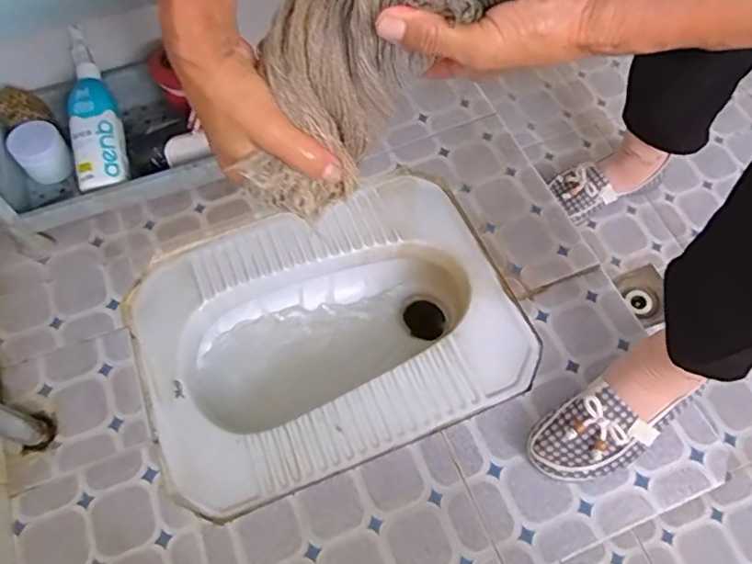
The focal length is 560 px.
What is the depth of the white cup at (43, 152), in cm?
82.8
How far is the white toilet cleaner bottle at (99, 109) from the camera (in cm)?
80.2
